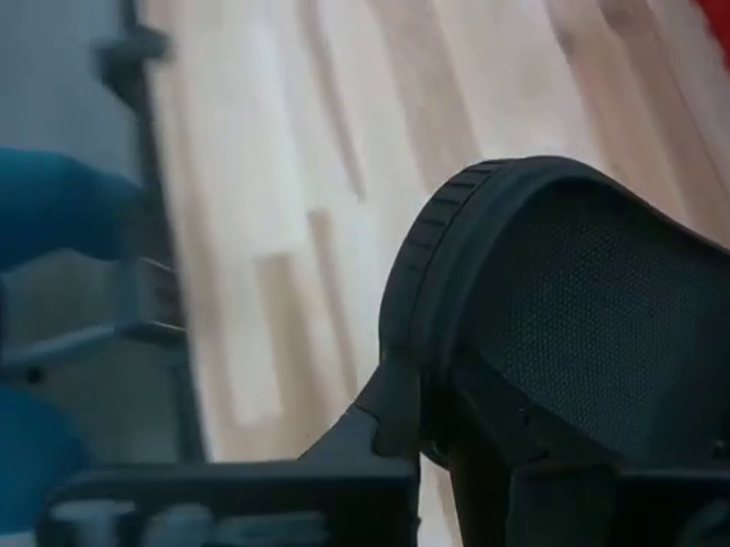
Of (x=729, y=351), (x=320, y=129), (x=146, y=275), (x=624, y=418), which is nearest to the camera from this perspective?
(x=624, y=418)

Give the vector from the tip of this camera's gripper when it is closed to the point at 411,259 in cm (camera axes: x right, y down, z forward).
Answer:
(-0.4, -2.2, 0.4)

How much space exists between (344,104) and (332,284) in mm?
142

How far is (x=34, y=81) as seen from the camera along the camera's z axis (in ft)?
1.326

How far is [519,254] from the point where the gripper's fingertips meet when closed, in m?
0.038

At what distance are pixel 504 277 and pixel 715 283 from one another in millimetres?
101

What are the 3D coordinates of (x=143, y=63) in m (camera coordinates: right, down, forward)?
(-0.176, -0.168, 0.399)

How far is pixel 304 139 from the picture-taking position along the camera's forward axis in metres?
0.376

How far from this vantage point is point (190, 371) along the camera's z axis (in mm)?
339

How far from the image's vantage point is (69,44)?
1.341 ft

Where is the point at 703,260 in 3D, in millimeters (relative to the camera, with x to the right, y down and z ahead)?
(116, -4, 164)

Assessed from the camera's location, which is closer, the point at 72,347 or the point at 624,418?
the point at 624,418

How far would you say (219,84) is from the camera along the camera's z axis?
1.288 ft

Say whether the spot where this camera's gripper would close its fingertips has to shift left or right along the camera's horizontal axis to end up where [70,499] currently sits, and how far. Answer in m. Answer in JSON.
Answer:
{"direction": "left", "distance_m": 0.037}

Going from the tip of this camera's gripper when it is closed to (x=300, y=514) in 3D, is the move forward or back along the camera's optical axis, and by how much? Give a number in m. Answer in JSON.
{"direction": "back", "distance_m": 0.072}

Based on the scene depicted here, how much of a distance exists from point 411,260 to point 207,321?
0.266 m

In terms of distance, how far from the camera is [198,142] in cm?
38.1

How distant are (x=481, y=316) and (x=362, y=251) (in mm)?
236

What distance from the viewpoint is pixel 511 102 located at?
0.372 m

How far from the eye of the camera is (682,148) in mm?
354

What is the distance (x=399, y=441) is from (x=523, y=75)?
378 millimetres

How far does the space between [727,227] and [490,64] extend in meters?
0.210

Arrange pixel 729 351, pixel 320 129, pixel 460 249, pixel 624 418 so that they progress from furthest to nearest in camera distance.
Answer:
pixel 320 129 → pixel 729 351 → pixel 624 418 → pixel 460 249

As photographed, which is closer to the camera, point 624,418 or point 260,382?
point 624,418

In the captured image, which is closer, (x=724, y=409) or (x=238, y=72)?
(x=724, y=409)

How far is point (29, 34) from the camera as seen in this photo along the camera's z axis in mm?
414

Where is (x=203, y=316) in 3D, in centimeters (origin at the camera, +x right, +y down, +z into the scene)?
(-11.2, 3.0, 34.8)
